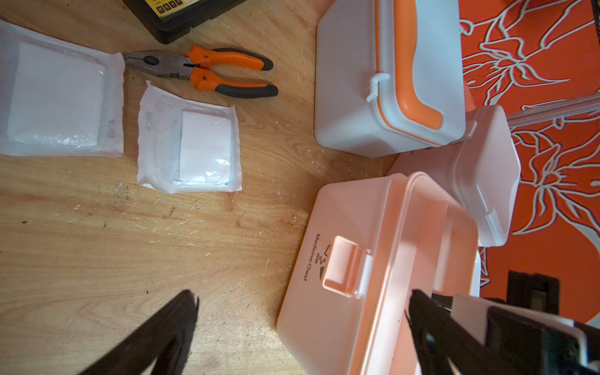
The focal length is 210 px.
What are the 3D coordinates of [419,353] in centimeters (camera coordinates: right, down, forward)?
(4.7, 6.6, 8.6)

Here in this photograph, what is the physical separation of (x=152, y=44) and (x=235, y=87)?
90mm

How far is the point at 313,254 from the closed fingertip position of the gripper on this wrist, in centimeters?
17.1

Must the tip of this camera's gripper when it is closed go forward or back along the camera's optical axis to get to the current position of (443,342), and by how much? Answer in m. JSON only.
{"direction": "back", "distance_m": 0.024}

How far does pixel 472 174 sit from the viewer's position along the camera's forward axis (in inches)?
11.73

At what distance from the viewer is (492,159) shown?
0.326 metres

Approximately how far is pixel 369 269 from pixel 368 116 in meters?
0.152

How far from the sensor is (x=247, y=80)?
280mm

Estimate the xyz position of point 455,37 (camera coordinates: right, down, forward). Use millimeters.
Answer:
(206, -183, 284)

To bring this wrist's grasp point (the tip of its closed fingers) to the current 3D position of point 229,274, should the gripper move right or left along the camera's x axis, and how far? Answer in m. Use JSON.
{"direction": "left", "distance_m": 0.087}

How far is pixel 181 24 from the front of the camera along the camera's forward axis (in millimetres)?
221

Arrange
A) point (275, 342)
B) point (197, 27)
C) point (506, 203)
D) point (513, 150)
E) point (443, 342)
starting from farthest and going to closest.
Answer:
1. point (513, 150)
2. point (506, 203)
3. point (275, 342)
4. point (197, 27)
5. point (443, 342)

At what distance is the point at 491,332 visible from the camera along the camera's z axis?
0.423 feet

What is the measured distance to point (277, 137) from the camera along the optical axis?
298 millimetres

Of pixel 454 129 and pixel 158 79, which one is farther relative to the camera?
pixel 454 129

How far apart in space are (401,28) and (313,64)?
0.517 ft

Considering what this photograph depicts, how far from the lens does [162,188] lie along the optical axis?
210mm

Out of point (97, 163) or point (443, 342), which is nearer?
point (443, 342)

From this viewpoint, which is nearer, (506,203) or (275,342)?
(275,342)

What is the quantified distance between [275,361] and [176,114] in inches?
11.96

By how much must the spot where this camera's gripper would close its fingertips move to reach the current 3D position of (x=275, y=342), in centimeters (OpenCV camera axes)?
(-3.7, 14.4, 17.6)

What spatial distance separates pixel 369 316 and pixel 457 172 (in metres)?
0.248

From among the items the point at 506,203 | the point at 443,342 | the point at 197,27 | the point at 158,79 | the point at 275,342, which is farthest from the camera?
the point at 506,203

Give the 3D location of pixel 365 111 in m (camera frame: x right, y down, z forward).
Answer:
(0.071, -0.074, 0.240)

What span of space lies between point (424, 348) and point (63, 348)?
268 millimetres

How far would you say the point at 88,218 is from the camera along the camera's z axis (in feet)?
0.611

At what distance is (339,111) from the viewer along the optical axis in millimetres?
279
